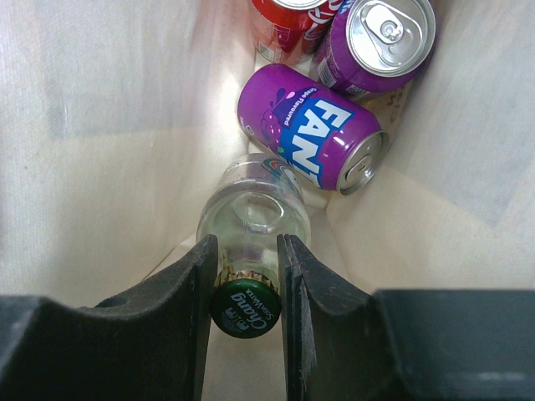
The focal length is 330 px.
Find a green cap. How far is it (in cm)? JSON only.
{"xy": [246, 307], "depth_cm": 11.9}
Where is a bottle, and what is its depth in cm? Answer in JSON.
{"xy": [257, 205], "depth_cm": 16.5}
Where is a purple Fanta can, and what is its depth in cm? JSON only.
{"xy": [333, 141], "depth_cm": 20.5}
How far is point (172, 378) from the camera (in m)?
0.074
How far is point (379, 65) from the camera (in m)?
0.190
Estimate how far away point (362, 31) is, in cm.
18.6
